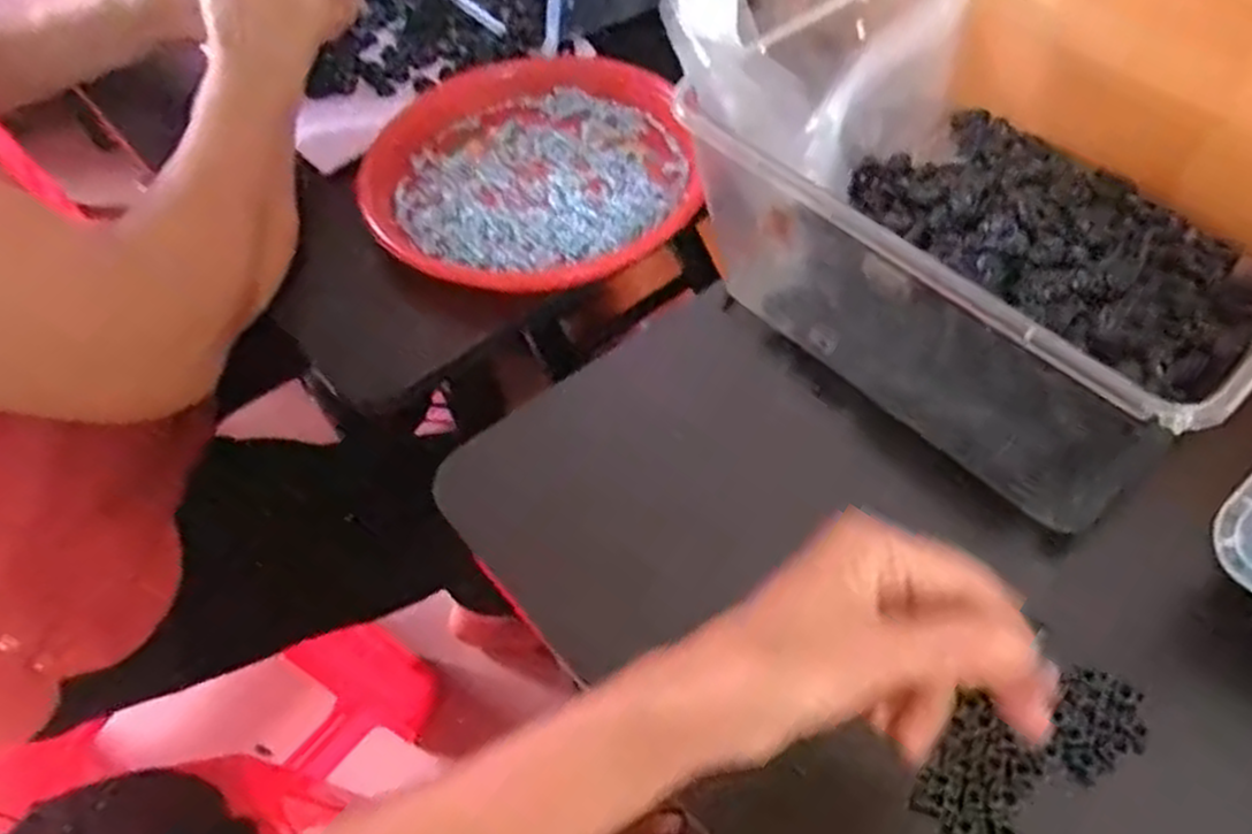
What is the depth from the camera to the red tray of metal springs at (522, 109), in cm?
64.1
